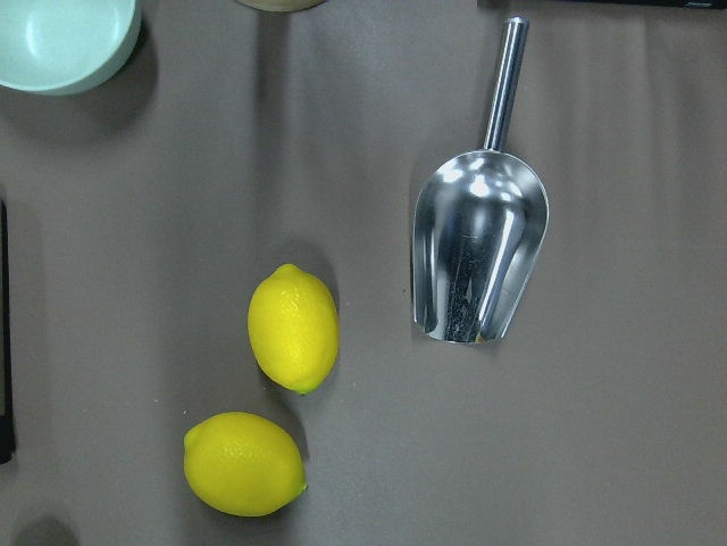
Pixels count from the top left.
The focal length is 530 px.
What distance separates pixel 407,427 from the camera? [inches]
Answer: About 16.4 in from the camera.
Depth estimate for pixel 272,224, please. [inches]
Answer: Somewhere near 16.4 in.
Could you estimate how far pixel 431,408 is from the camera? [inches]
Answer: Around 16.4 in.
Estimate depth: pixel 568,488. [inches]
Answer: It's about 16.5 in away.
